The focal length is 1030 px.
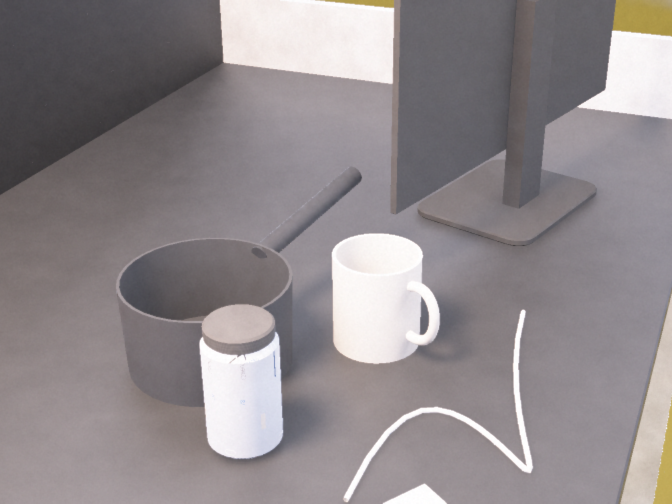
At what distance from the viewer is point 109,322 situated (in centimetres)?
111.6

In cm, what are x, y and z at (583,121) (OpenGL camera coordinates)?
(39.8, 21.0, -164.8)

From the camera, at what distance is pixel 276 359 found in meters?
0.88

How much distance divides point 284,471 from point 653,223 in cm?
66.1

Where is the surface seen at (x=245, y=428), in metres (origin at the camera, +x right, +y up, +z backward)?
(-0.078, -0.151, -0.887)

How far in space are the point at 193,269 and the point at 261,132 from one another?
562 mm

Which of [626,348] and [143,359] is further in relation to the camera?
[626,348]

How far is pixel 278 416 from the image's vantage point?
2.978 ft

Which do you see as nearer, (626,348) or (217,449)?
(217,449)

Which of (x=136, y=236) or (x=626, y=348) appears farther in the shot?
(x=136, y=236)

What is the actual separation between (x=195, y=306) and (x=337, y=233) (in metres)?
0.26

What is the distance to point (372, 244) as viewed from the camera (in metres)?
1.08

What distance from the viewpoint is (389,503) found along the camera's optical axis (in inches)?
31.45

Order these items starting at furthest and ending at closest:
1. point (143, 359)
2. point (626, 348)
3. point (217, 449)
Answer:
point (626, 348) → point (143, 359) → point (217, 449)

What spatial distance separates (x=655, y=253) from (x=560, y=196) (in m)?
0.17

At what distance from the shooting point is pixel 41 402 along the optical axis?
989mm

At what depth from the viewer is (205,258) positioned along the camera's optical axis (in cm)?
108.9

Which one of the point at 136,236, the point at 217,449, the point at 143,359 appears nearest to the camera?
the point at 217,449

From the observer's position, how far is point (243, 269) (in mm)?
1089

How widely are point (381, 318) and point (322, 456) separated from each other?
166 millimetres

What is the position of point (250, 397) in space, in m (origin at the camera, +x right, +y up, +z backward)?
(-0.072, -0.123, -0.874)

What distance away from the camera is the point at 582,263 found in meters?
1.22

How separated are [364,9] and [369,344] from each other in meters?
0.91
